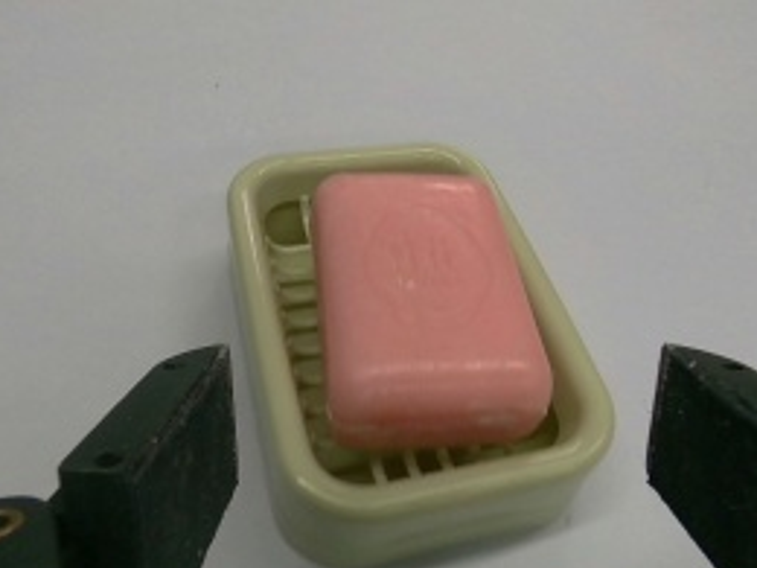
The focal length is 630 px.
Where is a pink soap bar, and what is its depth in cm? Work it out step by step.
Location: (429, 307)
Edges: (322, 317), (528, 298)
Size in the image = √((528 - 322)² + (317 - 298)²) = 207 px
Physical size ≈ 5.1 cm
Distance = focal length · physical size / size in the image = 630 · 5.1 / 207 = 15.5 cm
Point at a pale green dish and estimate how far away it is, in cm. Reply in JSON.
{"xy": [572, 464], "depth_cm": 14.7}
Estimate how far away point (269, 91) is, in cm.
27.1
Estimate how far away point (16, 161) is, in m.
0.23
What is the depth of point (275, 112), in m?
0.26
